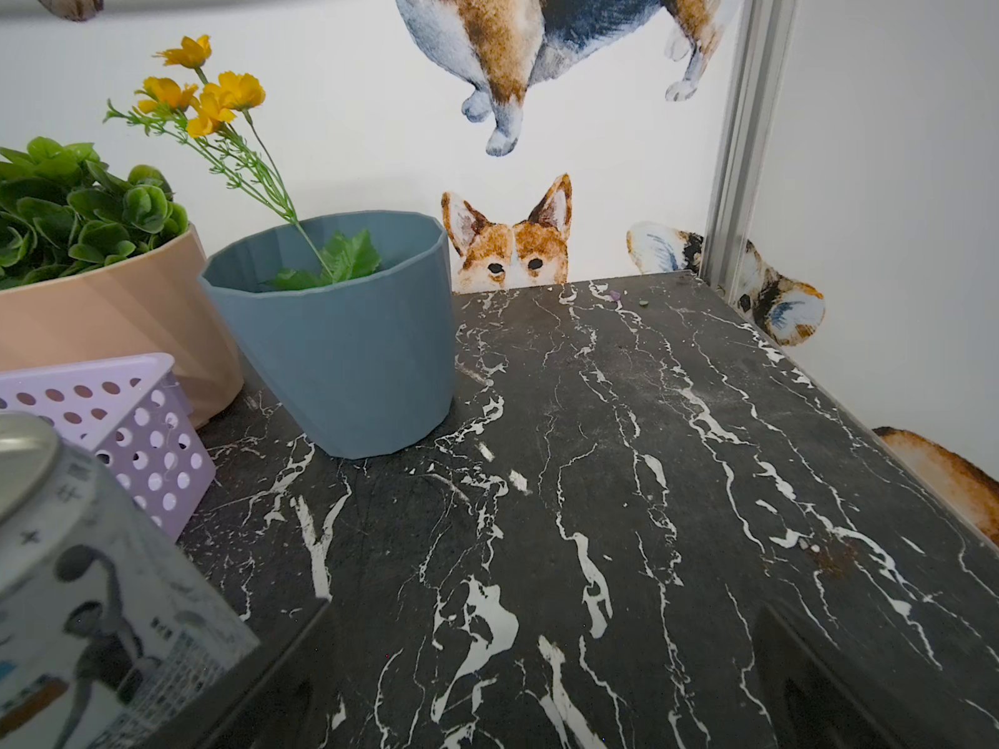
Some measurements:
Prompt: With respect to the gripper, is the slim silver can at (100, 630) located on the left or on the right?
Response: Left, that's it.

